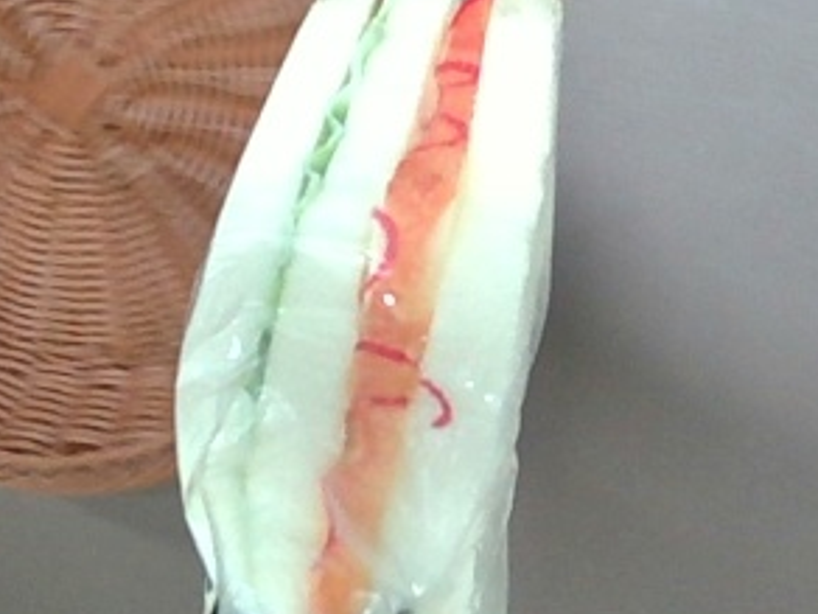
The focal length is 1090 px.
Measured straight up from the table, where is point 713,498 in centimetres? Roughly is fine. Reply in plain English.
Its height is 0 cm.

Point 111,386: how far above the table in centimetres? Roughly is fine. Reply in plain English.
Its height is 2 cm.

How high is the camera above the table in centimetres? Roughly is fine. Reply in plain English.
It's 40 cm up.

